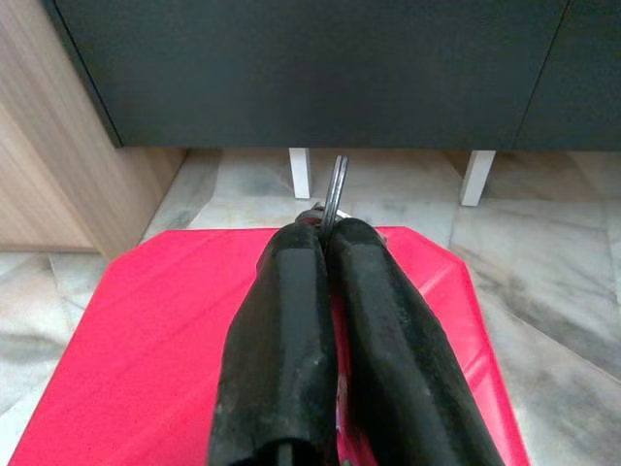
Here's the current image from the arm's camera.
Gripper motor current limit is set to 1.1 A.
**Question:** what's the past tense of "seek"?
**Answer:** Sought

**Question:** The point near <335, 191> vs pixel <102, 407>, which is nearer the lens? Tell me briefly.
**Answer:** It's the point near <335, 191>.

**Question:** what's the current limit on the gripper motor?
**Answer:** The gripper motor's current limit is 1.1 A.

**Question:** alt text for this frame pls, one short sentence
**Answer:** Black gripper jaws with a thin metal piece at their tips, above a bright pinkish-red surface.

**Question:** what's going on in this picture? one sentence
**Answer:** Two black gripper fingers reach over a pinkish-red surface toward a dark cabinet on white legs, with a marbled floor below and a wood-grain panel at left.

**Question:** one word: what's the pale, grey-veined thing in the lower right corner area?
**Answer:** Floor

